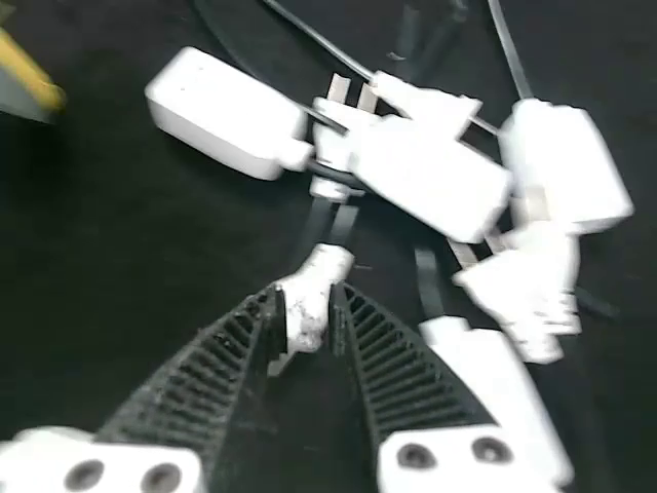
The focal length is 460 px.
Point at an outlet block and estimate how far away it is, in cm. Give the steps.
Pixel: (221, 123)
Edges: (209, 156), (252, 77)
Apparent size = √((252 - 209)² + (156 - 77)²) = 90 px
True size ≈ 3.4 cm
Distance from the camera = focal length · true size / apparent size = 460 · 3.4 / 90 = 17.4 cm
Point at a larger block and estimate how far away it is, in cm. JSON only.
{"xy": [431, 175], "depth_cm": 16.6}
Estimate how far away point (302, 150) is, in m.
0.172
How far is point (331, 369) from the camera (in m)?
0.166
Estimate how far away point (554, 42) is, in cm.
21.7
